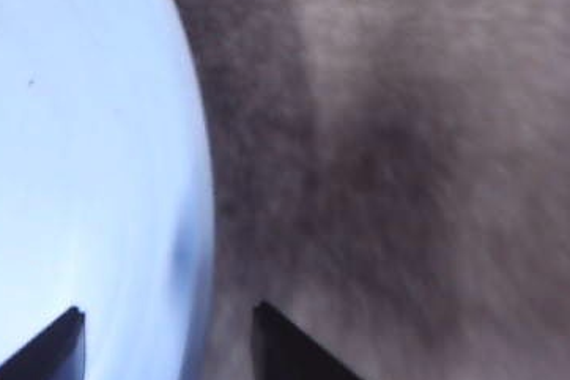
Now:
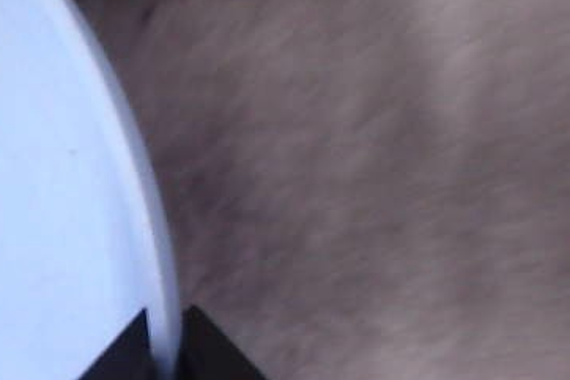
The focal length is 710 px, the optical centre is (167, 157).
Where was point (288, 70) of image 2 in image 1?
out of view
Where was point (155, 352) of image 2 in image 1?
on the gripper
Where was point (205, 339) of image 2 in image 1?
on the gripper
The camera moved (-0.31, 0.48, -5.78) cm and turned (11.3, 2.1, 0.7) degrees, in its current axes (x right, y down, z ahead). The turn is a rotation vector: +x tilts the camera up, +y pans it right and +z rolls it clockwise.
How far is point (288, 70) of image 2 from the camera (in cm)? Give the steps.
In image 1: out of view, so can't triangulate
Estimated depth ≈ 19.6 cm
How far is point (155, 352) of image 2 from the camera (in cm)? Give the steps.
In image 1: it moves with the camera, so can't triangulate
Estimated depth ≈ 10.5 cm
